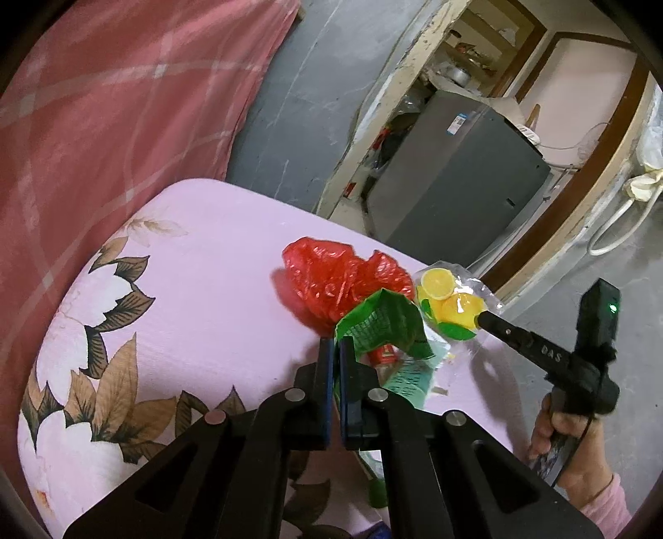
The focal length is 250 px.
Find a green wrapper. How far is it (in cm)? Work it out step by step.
Location: (381, 319)
Edges: (336, 325), (423, 324)
Size in the image = sqrt((423 - 336)**2 + (325 - 324)**2) = 87 px
True size ~ 4.9 cm
Depth = focal length * true size / size in the image = 250 * 4.9 / 87 = 14.1 cm
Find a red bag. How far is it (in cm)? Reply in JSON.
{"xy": [340, 278], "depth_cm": 17.1}
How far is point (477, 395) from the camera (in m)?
0.211
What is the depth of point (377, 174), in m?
1.385
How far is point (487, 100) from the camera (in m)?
1.111
